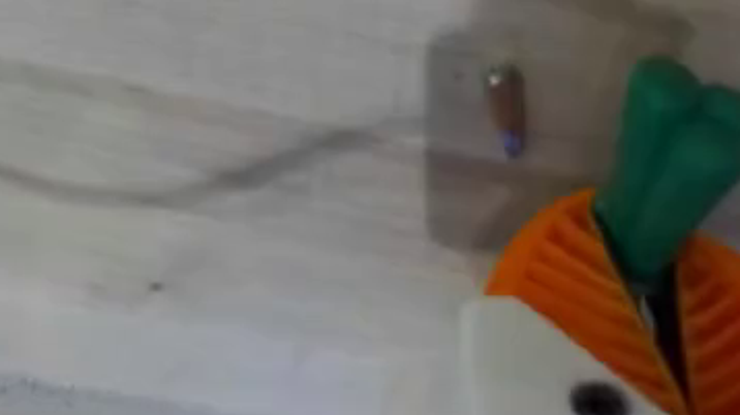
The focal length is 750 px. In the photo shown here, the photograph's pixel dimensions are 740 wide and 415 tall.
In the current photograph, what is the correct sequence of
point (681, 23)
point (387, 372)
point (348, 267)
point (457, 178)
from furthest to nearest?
point (387, 372) → point (348, 267) → point (457, 178) → point (681, 23)

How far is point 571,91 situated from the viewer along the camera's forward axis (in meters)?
0.17

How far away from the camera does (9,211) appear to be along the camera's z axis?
215mm

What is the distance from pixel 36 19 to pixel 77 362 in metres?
0.12

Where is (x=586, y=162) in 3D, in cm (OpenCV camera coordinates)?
(5.3, -1.1, 18.2)

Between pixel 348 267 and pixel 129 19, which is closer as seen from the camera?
pixel 129 19

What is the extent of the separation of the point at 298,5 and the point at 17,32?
65mm

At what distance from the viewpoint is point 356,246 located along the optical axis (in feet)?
0.69

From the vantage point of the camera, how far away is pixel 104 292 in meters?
0.23

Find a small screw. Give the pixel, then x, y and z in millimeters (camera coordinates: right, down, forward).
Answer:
(503, 102), at (31, -24, 172)

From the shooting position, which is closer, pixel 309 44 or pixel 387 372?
pixel 309 44

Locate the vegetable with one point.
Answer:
[683, 155]

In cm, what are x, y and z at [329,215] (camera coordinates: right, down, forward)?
(-1.1, 0.2, 20.5)

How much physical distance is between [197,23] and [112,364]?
0.13m

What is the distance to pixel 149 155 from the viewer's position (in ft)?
0.65

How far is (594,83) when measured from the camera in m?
0.17

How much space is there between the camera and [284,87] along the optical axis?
0.600 feet

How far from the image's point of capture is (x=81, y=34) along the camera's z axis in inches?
7.04

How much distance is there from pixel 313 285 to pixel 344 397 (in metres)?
0.05
